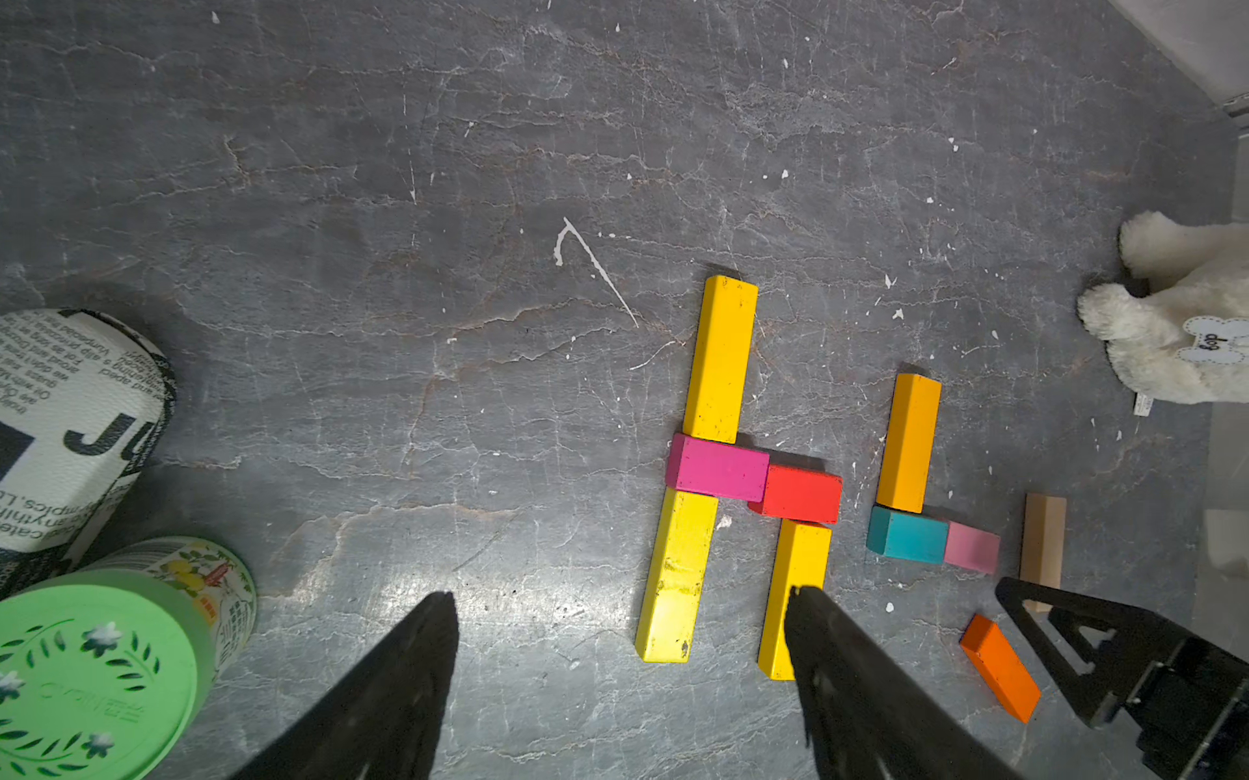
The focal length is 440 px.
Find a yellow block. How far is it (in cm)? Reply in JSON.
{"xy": [917, 394], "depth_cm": 31.1}
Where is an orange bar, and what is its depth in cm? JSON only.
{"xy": [986, 645], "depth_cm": 33.7}
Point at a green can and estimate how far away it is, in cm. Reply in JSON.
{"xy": [123, 637], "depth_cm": 14.0}
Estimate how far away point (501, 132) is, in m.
0.230
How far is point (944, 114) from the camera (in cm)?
34.2
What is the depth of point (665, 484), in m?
0.257
